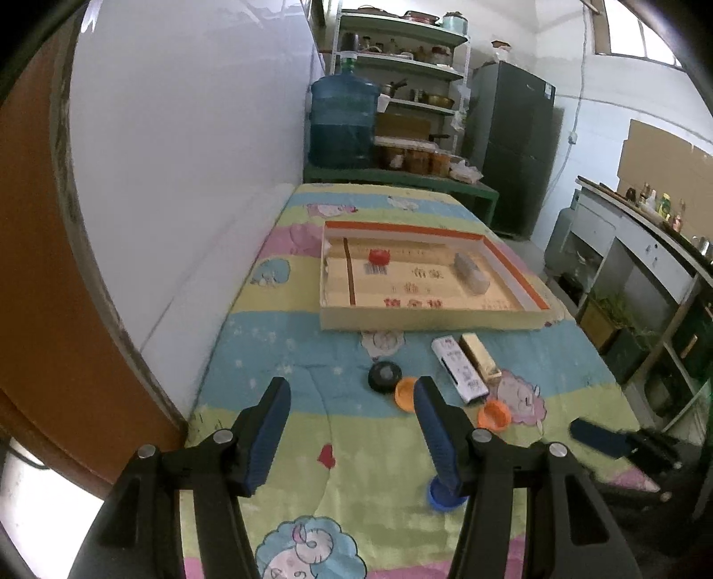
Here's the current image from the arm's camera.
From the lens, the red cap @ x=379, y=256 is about 38 cm away.
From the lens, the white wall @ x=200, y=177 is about 20 cm away.
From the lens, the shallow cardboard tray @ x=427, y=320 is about 28 cm away.
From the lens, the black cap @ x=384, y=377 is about 23 cm away.
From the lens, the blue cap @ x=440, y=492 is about 16 cm away.
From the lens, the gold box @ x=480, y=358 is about 25 cm away.
